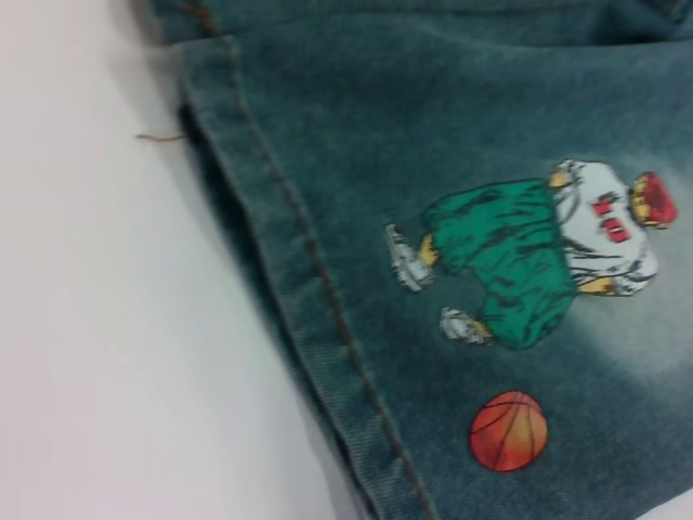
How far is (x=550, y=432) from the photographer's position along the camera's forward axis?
8.92 inches

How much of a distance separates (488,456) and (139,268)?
0.124 metres

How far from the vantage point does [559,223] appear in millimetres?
248

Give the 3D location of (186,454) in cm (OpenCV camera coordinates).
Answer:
(-3.9, 4.8, 16.8)

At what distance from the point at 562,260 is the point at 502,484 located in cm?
8.4

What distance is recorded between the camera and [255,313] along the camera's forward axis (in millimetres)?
185

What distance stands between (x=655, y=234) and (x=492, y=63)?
4.20 inches

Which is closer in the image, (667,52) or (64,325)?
(64,325)

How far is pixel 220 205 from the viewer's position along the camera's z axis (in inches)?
7.33

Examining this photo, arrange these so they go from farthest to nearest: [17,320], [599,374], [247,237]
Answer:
[599,374], [247,237], [17,320]

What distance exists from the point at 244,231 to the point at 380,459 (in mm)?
77

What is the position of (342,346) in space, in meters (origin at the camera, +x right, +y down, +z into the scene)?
(0.001, 0.024, 0.195)

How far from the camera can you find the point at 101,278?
166mm

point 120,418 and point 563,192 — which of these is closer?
point 120,418

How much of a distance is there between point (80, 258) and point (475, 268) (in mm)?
126

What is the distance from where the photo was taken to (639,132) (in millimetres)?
290

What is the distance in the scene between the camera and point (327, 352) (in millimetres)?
192

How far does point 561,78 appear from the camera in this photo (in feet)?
0.841

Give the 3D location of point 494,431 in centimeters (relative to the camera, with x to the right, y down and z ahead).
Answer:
(5.0, 5.5, 21.6)

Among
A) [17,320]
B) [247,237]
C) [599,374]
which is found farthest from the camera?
[599,374]

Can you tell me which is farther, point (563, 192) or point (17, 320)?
point (563, 192)

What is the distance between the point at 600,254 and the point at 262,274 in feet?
0.462

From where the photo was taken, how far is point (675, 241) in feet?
0.942
